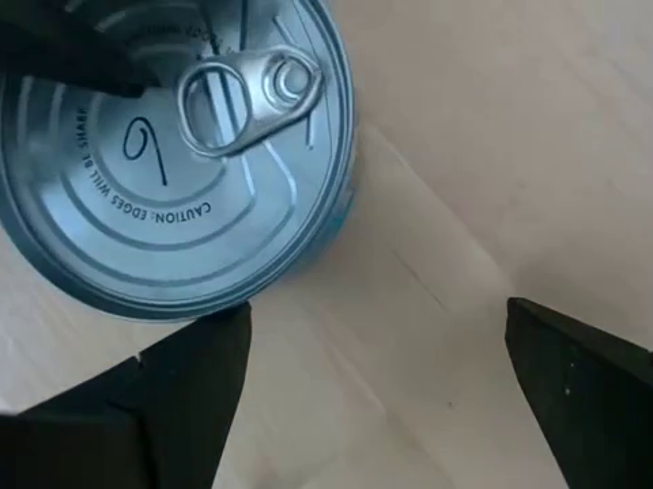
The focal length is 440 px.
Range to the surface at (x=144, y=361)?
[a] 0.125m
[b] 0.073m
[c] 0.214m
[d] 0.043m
[b] 0.073m
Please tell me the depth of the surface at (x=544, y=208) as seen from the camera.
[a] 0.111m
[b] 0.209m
[a] 0.111m
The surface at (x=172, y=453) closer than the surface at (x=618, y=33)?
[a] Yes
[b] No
[a] Yes
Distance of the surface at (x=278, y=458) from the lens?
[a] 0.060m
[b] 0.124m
[b] 0.124m
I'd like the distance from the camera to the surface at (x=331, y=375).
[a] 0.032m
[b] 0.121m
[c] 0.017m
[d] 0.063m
[b] 0.121m
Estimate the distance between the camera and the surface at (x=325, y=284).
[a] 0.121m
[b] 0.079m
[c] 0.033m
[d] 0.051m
[a] 0.121m
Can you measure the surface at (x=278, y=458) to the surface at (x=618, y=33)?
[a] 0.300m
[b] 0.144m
[b] 0.144m
